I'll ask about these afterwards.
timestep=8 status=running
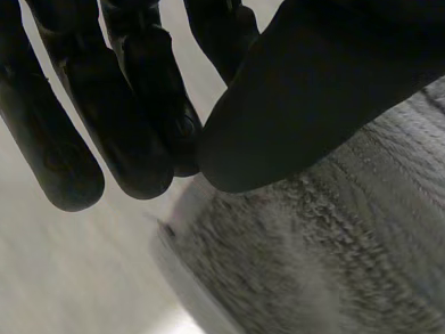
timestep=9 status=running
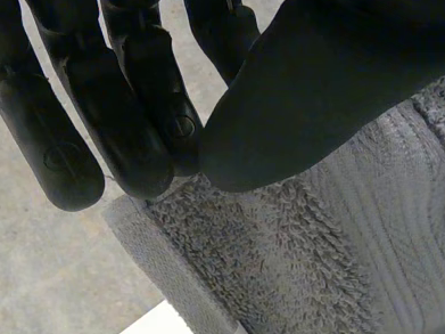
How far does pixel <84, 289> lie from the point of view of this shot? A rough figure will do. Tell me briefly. Roughly 610 mm from the viewpoint.
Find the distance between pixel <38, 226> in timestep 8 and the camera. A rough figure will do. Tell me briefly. Roughly 538 mm from the viewpoint.
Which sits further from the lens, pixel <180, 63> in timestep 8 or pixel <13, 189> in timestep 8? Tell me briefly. Pixel <180, 63> in timestep 8, I'd say.
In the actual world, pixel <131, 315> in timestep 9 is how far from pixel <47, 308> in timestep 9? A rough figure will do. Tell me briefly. approx 118 mm
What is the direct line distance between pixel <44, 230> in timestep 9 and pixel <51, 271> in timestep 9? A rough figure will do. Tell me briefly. About 58 mm apart.
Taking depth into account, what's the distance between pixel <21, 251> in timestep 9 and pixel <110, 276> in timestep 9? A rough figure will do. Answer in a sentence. My estimate is 128 mm.
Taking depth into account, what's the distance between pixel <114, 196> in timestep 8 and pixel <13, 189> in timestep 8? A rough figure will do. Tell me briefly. Straight line: 125 mm.
